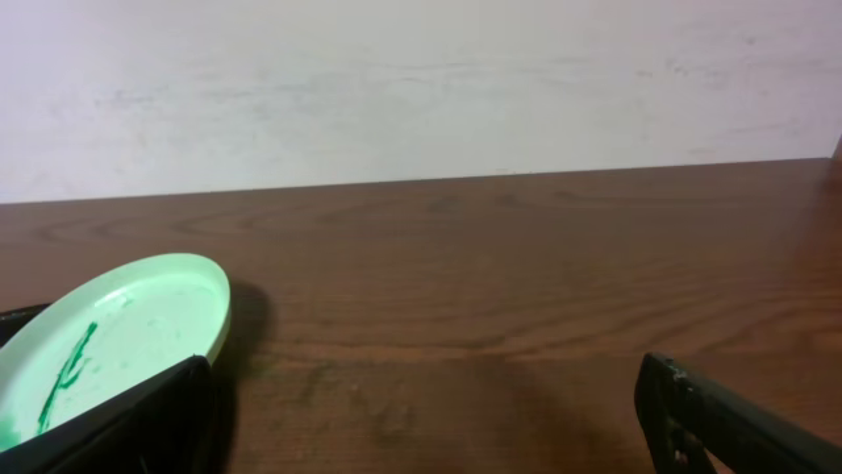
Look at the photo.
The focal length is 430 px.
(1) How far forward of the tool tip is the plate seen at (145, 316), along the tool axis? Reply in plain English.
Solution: The along-axis distance from the fingertips to the plate works out to 8.5 in.
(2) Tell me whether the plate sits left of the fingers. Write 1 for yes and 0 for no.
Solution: 1
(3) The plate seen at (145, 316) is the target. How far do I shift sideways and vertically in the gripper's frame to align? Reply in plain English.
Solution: The alignment correction needed for the plate seen at (145, 316) in the end effector's frame is 8.9 in to the left and 5.3 in down.
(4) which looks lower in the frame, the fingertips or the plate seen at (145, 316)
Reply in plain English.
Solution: The fingertips are lower in the frame.
